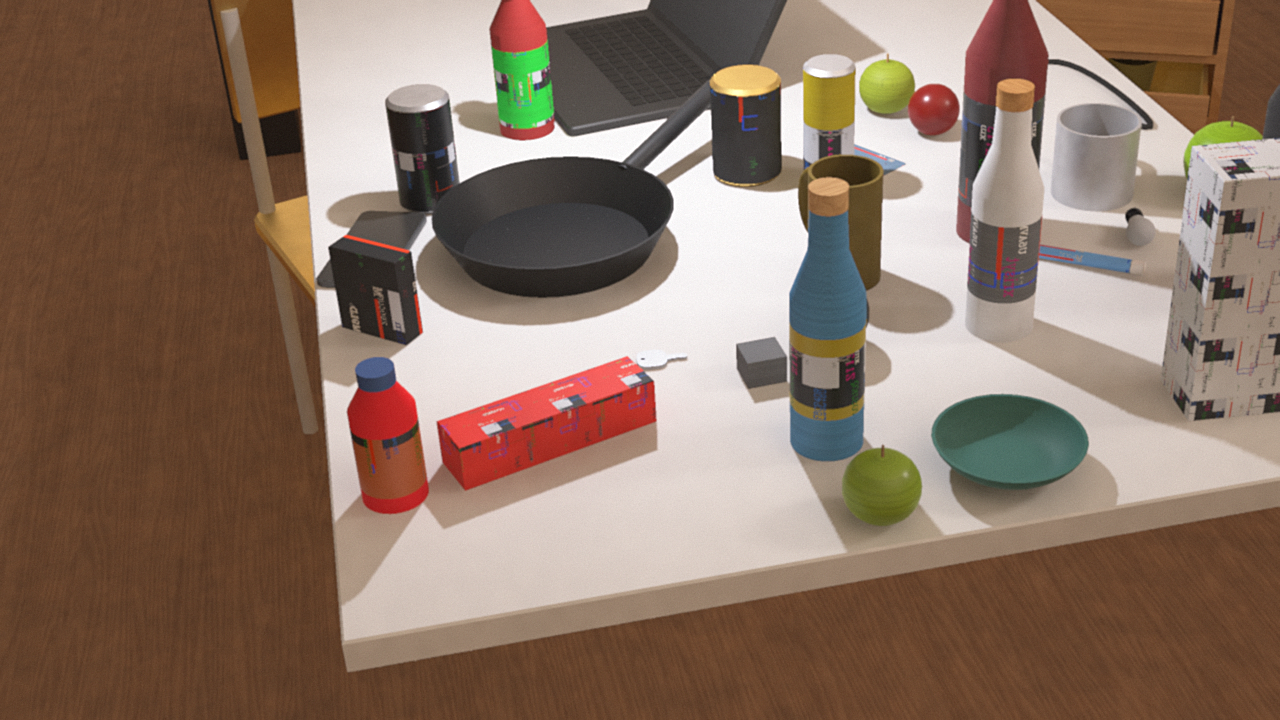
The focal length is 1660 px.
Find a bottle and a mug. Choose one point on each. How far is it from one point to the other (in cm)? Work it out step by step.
Bottle: pixel (1006, 224), depth ≈ 140.8 cm
Mug: pixel (1095, 159), depth ≈ 163.7 cm
Gap across the image ≈ 16.1 cm
Depth gap = 163.7 - 140.8 = 22.9 cm
Distance = sqrt(gap across the image^2 + depth gap^2) = sqrt(16.1^2 + 22.9^2) = 28.0 cm
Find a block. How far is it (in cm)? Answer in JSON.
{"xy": [761, 362], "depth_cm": 141.9}
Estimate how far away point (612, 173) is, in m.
1.721
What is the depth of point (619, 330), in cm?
152.3
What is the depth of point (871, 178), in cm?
154.8
